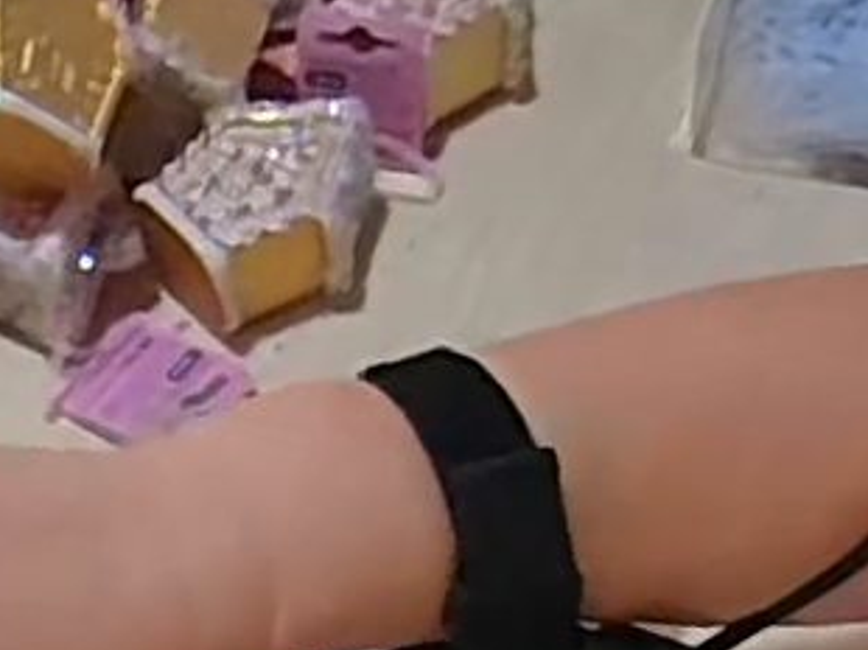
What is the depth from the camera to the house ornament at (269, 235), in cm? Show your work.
Edge pixels: (131, 200), (376, 198)
True span across the view ≈ 8.5 cm
Span in the image = √((376 - 131)² + (200 - 198)²) = 245 px
Focal length ≈ 1660 px
Depth = focal length × true span / span in the image = 1660 × 8.5 / 245 = 57.6 cm
